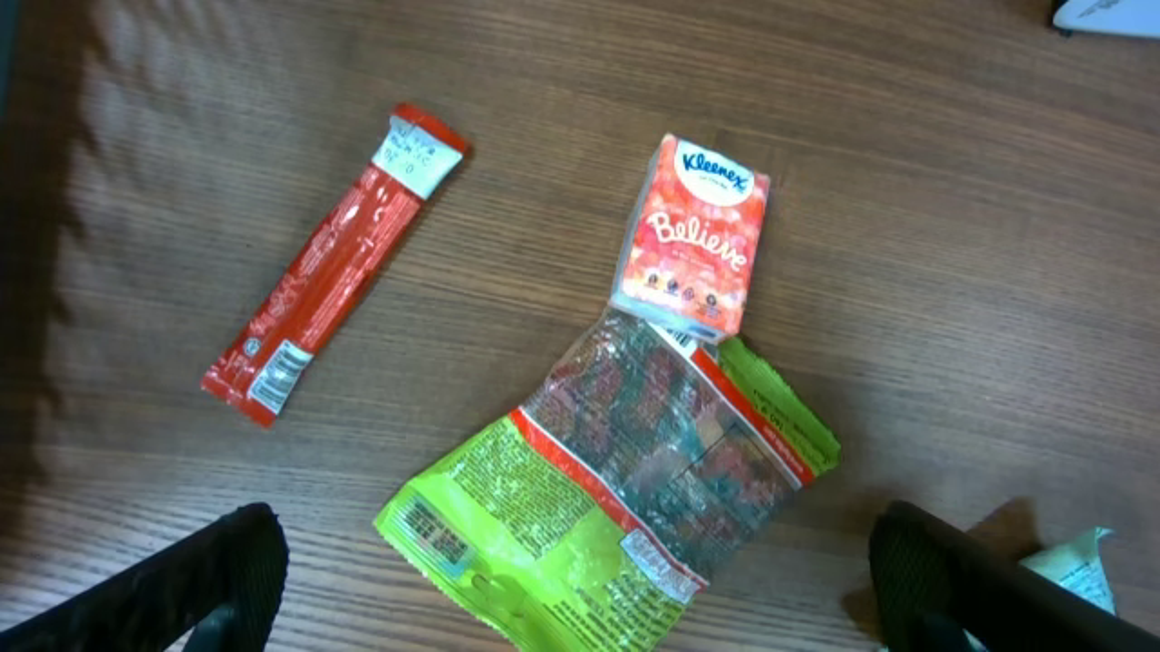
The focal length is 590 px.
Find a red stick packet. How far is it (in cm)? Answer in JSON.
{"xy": [251, 377], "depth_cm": 25.1}
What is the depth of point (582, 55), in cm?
26.0
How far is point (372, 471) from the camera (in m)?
0.27
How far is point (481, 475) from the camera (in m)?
0.26
